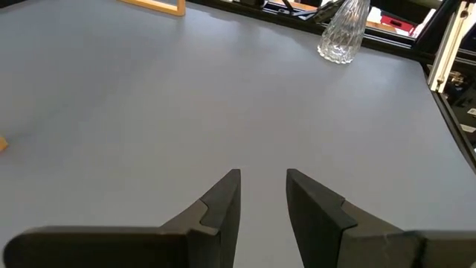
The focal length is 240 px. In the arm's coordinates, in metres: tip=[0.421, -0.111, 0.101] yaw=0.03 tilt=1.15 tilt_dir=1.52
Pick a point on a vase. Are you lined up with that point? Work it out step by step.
Vase: pixel (343, 36)
Spot straight below the gripper: (230, 259)
Offset right in the image: about 0.170 m
Offset up in the image: about 0.336 m
Image right, in the arm's axes = (cos(yaw), sin(yaw)) = (cos(0.03), sin(0.03)) = (1.000, 0.030)
Image up, in the arm's axes = (-sin(yaw), cos(yaw)) = (-0.030, 1.000)
Move = offset right * image right + offset up * image up = 0.170 * (1.000, 0.030) + 0.336 * (-0.030, 1.000) = (0.160, 0.341) m
Goal = tip + move = (0.421, -0.111) + (0.160, 0.341) = (0.581, 0.230) m
Length of the move = sqrt(0.160^2 + 0.341^2) = 0.377 m
Lined up (within 0.02 m)? 0.377 >= 0.02, so no
